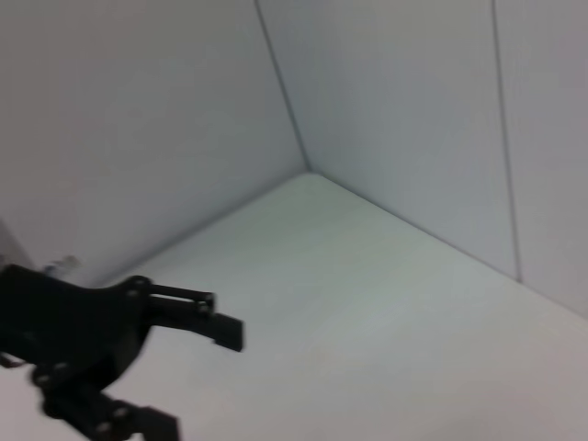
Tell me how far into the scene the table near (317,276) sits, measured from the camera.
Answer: 602 mm
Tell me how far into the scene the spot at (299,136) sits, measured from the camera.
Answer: 776 mm
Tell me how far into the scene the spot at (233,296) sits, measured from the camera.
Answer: 616 mm
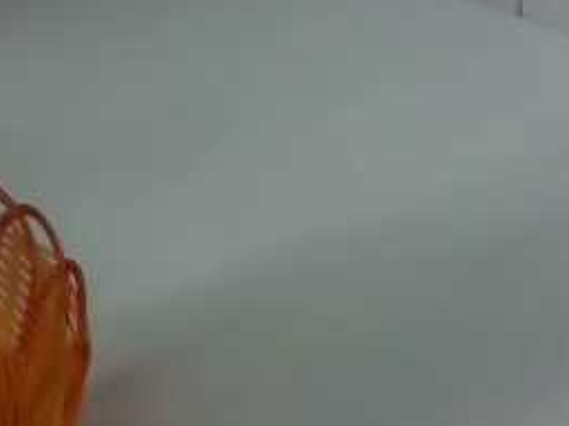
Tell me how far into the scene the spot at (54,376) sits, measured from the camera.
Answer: 378 mm
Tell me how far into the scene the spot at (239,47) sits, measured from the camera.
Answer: 641 mm
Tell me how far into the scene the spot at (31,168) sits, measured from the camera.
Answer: 571 mm
